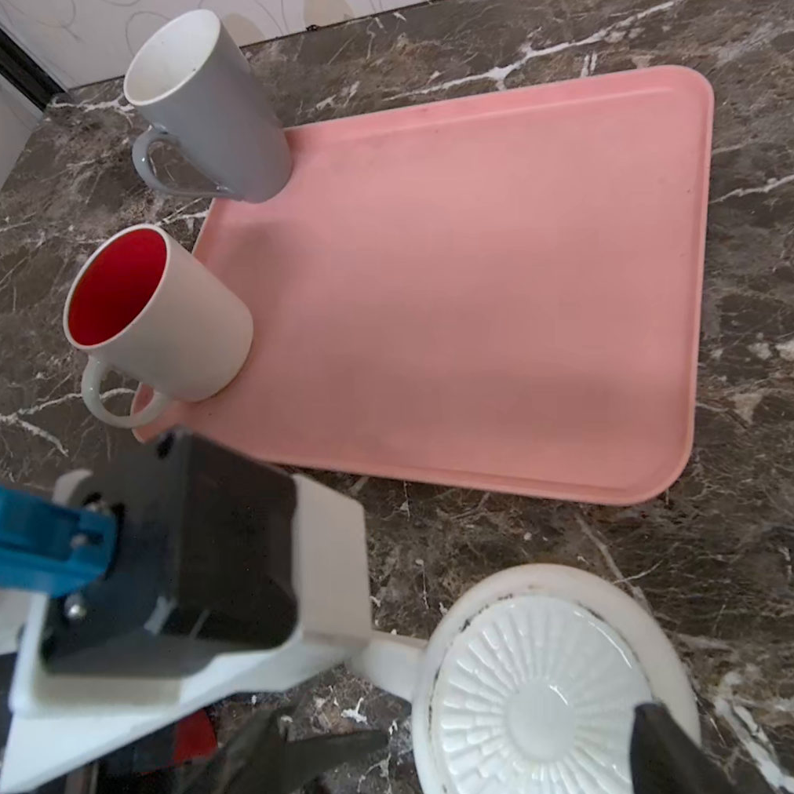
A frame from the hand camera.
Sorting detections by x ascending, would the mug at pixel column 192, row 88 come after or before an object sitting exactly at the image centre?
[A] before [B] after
A
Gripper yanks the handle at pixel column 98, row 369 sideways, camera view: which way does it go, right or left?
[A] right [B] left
A
